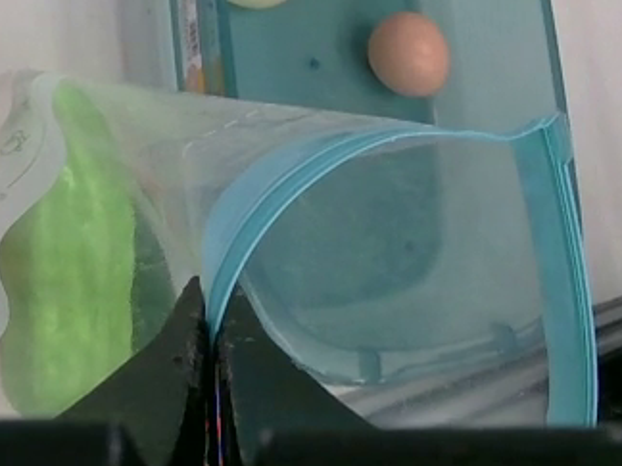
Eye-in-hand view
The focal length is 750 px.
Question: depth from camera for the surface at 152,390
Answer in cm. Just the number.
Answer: 9.0

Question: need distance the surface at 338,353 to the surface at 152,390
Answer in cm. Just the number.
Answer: 28.8

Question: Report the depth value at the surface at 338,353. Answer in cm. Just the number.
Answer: 37.3

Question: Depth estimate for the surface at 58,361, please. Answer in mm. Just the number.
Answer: 234

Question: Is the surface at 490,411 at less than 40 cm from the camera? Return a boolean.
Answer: False

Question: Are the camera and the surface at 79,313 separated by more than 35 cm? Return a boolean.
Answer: False

